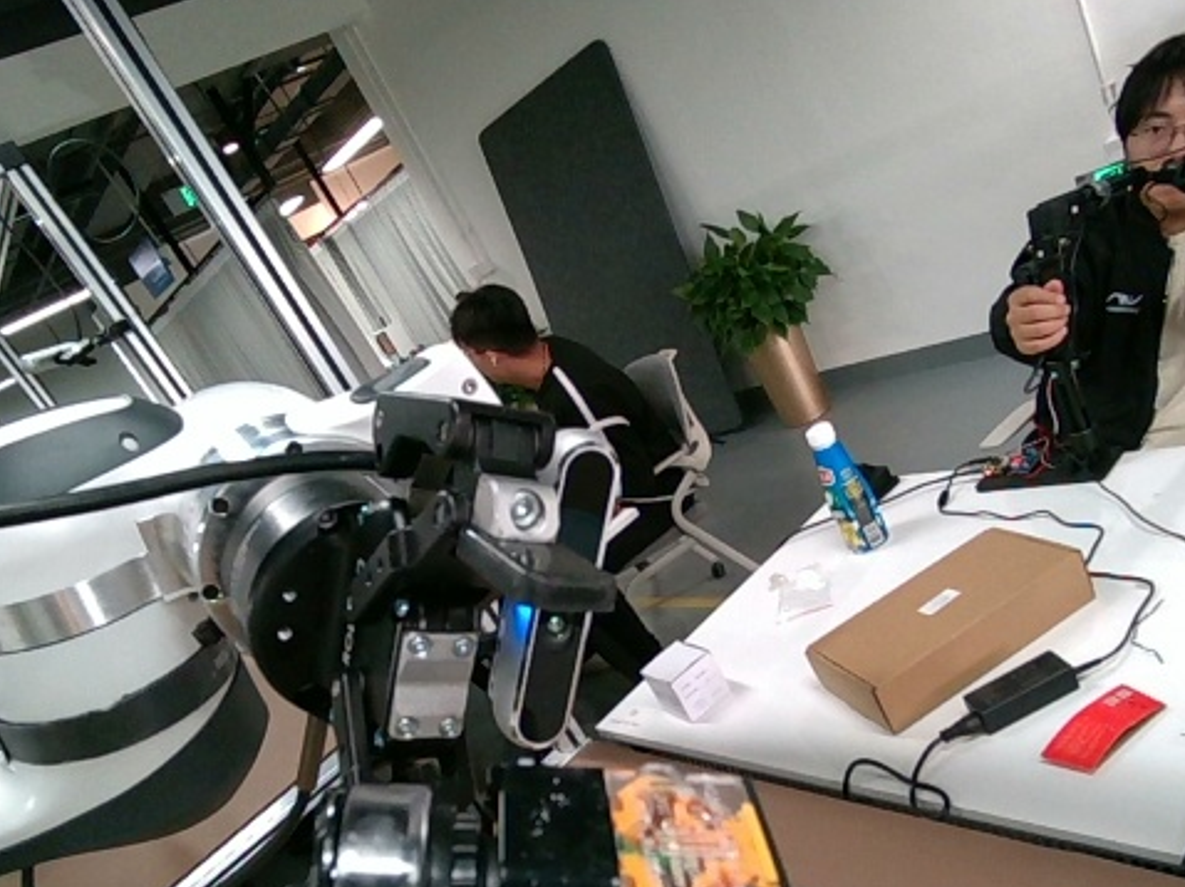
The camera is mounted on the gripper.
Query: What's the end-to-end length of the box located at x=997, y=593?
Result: roughly 12.0 inches
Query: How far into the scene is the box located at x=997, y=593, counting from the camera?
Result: roughly 42.0 inches
